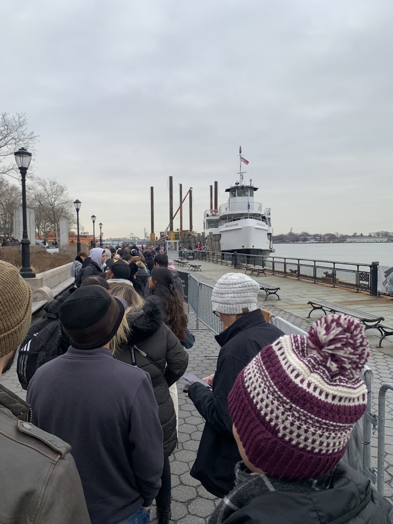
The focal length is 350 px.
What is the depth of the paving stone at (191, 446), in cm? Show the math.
Endpoints: (181, 445), (198, 445)
True span ≈ 19.9 cm
Span in pixels = 198 − 181 = 17 px
Distance from the camera = focal length × true span ÷ span in pixels = 350 × 19.9 ÷ 17 = 409.7 cm
